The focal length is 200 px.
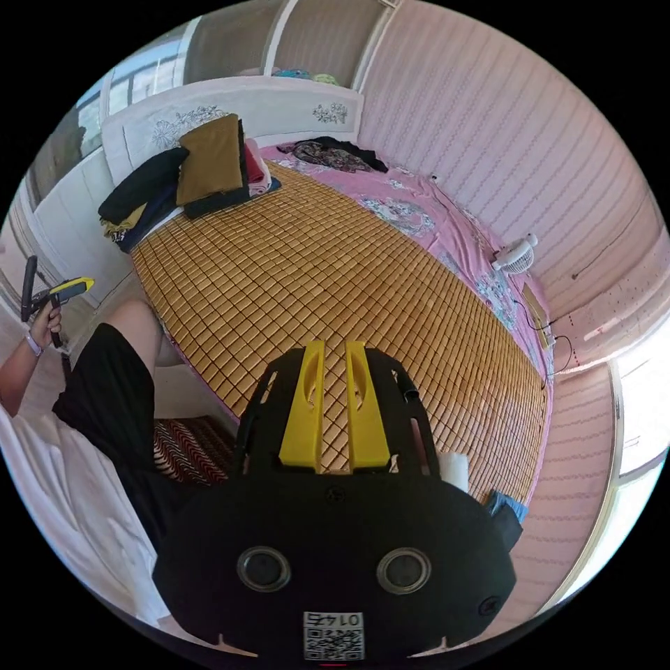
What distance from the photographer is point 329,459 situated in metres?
0.351

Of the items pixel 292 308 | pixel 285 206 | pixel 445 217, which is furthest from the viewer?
pixel 445 217

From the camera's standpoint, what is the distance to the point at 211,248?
472mm

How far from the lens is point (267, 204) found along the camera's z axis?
0.602m

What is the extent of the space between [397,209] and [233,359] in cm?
97.5

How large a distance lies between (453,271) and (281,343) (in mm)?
751

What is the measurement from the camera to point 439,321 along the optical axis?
1.885 feet

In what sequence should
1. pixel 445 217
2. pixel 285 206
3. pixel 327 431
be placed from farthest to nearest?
pixel 445 217 → pixel 285 206 → pixel 327 431

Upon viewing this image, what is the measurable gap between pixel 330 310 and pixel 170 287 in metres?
0.443

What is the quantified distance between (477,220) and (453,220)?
1.523 feet

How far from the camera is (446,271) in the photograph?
2.296ft

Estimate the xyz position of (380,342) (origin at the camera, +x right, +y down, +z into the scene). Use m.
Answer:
(0.112, 0.001, 0.489)

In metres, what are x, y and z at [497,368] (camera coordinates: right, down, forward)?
(0.591, 0.099, 0.572)

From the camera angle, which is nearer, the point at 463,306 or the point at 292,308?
the point at 292,308

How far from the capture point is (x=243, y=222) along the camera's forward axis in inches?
21.28

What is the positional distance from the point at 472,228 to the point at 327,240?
115.8cm

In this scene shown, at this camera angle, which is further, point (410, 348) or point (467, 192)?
point (467, 192)

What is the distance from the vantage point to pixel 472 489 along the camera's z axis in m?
0.380

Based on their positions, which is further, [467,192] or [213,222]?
[467,192]

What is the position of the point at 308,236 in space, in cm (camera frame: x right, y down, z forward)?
(-9.2, -33.8, 57.5)

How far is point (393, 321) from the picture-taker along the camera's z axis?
52.8 cm

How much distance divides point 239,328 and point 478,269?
107.4cm

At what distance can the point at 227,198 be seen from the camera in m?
0.492
